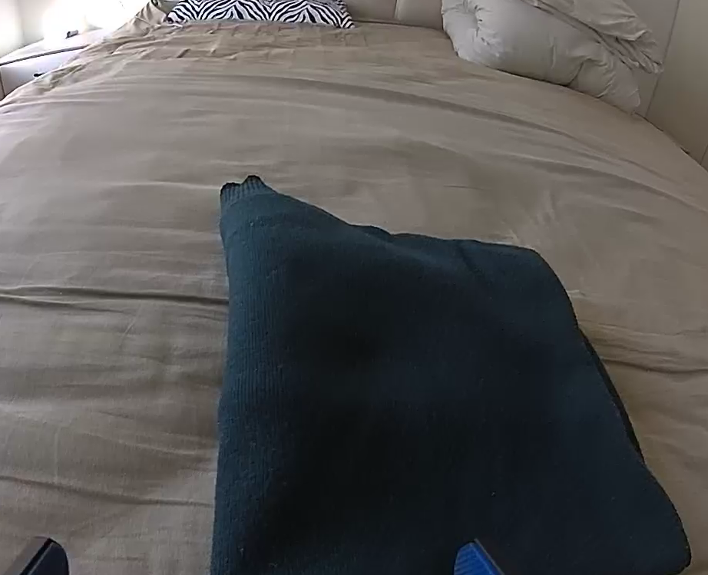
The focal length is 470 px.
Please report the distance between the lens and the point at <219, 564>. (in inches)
approx. 4.9 in
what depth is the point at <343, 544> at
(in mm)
approx. 142 mm
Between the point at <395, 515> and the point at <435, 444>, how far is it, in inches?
approx. 1.5 in
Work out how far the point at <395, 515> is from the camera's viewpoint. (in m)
approx. 0.157 m
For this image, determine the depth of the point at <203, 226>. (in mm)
approx. 331 mm
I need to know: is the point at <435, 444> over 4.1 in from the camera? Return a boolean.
true
